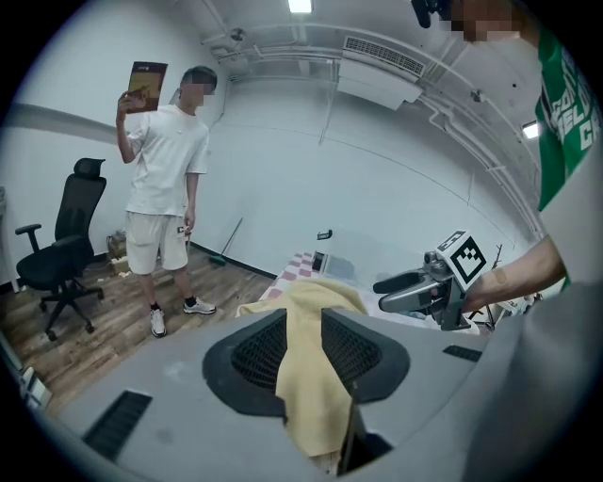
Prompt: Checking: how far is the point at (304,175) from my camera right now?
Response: approximately 1.752m

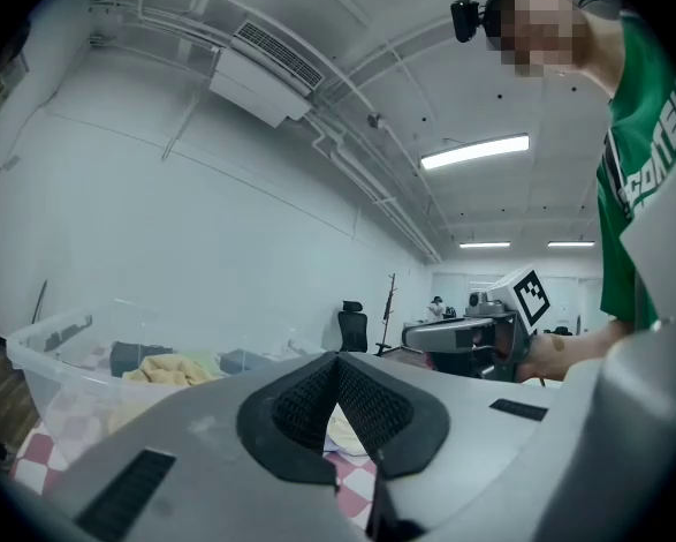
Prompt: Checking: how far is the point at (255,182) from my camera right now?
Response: approximately 1.628m

